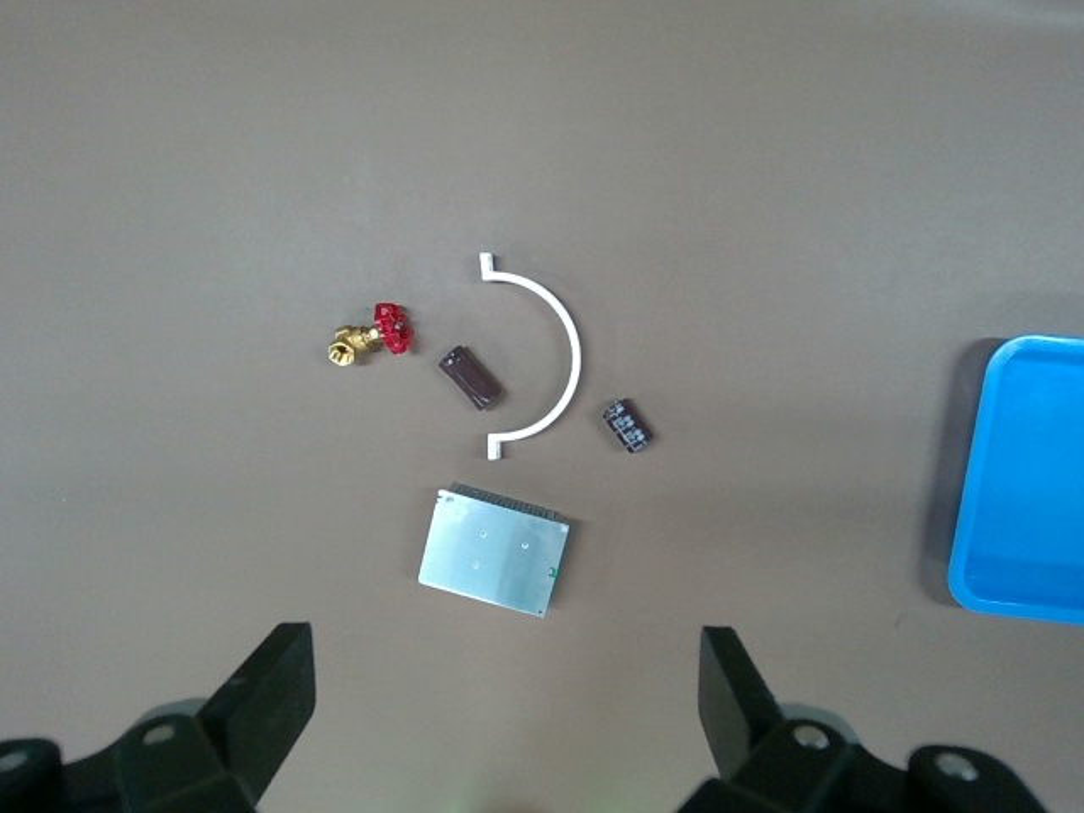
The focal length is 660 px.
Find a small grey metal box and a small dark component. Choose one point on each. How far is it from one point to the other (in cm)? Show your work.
Small grey metal box: at (495, 546), depth ~ 63.3 cm
Small dark component: at (461, 365), depth ~ 63.6 cm
Offset across the image ~ 17.8 cm
Depth offset = 63.6 - 63.3 = 0.3 cm
Straight-line distance = sqrt(offset across the image**2 + depth offset**2) = sqrt(17.8**2 + 0.3**2) = 17.8 cm
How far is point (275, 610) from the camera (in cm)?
69.7
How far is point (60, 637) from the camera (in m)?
0.718
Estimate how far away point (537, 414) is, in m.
0.651
